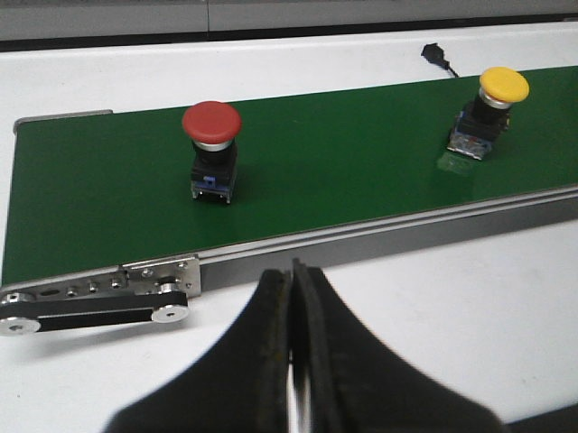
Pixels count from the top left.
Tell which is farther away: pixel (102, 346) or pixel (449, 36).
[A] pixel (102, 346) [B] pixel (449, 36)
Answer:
[B]
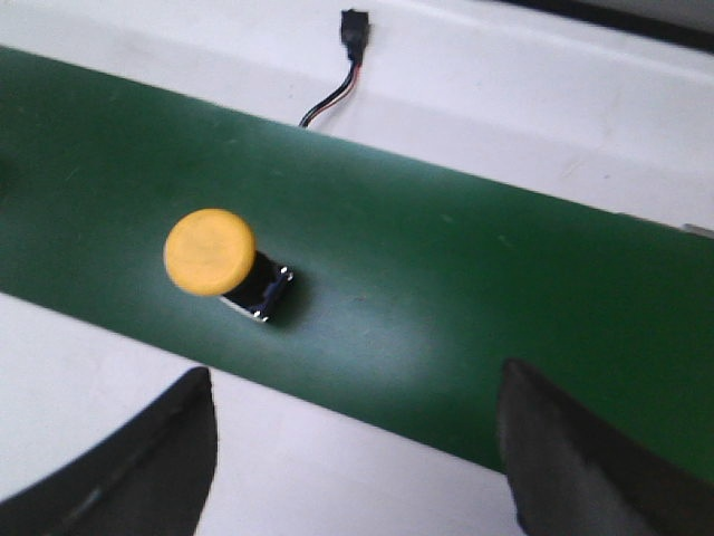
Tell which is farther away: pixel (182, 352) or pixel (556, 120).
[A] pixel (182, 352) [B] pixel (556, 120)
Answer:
[B]
